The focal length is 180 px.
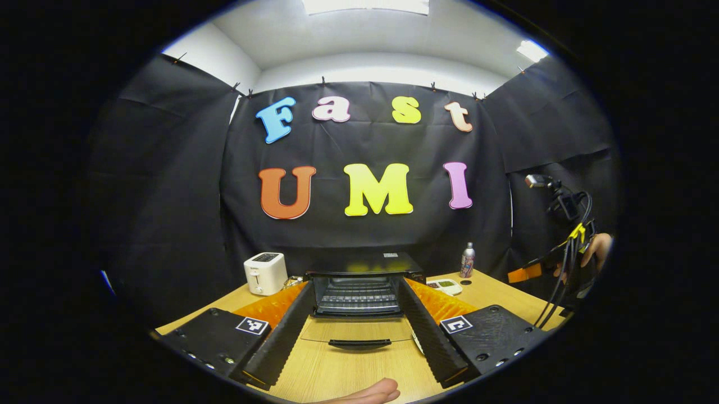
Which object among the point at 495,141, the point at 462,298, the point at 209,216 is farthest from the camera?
the point at 495,141

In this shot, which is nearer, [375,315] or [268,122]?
[375,315]

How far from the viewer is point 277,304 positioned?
0.314 ft

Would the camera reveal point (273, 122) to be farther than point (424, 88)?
No

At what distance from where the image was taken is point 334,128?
3.123 ft

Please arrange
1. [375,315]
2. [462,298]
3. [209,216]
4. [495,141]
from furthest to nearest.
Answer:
[495,141] → [209,216] → [462,298] → [375,315]

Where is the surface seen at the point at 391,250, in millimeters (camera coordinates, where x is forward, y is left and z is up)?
(929, -178, -273)

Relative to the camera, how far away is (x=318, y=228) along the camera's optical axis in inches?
35.91

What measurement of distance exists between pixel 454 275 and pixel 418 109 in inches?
46.86

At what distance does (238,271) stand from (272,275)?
1.569 ft

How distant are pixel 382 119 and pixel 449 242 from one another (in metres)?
0.938

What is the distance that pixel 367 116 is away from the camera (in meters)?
0.979

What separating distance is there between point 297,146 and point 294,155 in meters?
0.068

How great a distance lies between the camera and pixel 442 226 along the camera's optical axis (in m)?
0.946

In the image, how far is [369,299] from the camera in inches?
21.46

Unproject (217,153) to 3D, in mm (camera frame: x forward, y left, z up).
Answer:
(772, 828, 351)

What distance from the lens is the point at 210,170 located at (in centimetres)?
73.2

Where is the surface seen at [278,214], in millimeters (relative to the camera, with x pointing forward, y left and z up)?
(893, 424, -53)

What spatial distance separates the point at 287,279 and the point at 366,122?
1.080 m

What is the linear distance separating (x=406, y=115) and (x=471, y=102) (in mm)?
684

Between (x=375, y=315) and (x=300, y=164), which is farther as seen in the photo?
(x=300, y=164)

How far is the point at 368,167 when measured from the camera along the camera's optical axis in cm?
96.4

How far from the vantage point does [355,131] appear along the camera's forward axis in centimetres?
96.4
